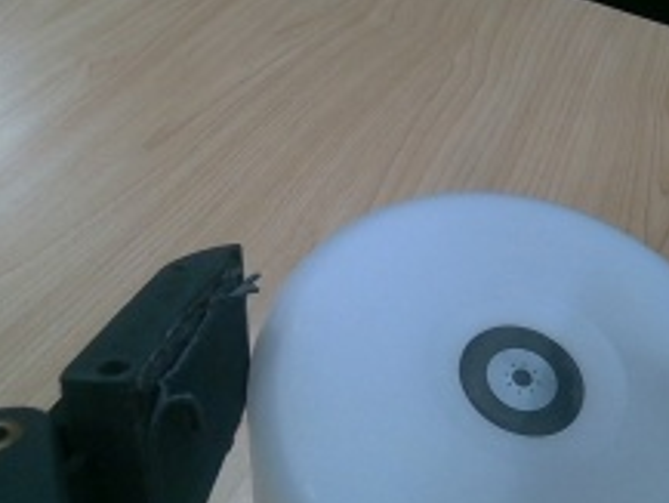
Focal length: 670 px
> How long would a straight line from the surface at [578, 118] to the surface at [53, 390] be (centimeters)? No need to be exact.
~28 cm
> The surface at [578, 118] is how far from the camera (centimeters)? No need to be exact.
~35 cm
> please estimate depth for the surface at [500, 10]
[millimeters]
~419 mm
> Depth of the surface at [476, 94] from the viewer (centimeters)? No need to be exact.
~36 cm
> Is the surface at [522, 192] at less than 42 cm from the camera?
yes
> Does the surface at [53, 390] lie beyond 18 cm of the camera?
yes
